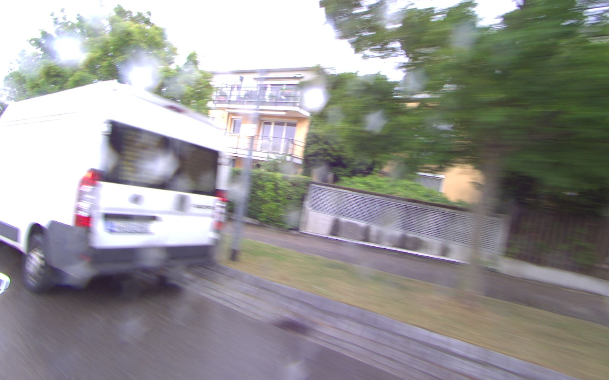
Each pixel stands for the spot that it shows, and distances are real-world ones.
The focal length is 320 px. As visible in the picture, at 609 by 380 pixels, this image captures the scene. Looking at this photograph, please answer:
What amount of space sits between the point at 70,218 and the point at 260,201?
28.6 ft

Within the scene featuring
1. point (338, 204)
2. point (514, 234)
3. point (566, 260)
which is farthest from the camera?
point (338, 204)

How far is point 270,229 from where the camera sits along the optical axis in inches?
476

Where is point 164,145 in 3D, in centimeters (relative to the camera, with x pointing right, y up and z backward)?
(-180, 54, -410)

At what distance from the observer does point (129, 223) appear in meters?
3.78

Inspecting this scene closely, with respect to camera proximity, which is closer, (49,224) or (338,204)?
(49,224)

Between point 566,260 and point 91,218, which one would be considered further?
point 566,260

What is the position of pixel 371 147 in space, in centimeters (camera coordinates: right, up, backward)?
(132, 81, -626)

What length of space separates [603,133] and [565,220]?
6.23 meters

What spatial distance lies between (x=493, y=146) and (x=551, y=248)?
5.48m

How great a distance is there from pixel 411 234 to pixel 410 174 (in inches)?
197

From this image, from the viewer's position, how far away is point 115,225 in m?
3.58

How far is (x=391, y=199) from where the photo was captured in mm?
9766

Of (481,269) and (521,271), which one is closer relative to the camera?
(481,269)

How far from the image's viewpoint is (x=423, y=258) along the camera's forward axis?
361 inches

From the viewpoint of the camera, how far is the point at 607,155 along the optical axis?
3790 millimetres

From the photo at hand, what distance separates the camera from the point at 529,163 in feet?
12.7

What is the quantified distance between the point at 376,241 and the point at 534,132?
6.45m

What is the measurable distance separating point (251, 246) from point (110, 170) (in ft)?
13.3

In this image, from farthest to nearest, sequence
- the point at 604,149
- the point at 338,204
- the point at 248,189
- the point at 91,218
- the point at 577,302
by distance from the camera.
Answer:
the point at 338,204, the point at 577,302, the point at 248,189, the point at 604,149, the point at 91,218

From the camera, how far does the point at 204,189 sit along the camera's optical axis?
14.9 ft

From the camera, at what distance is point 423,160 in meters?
4.53

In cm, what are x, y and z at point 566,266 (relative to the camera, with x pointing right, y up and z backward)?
(635, -178, -759)
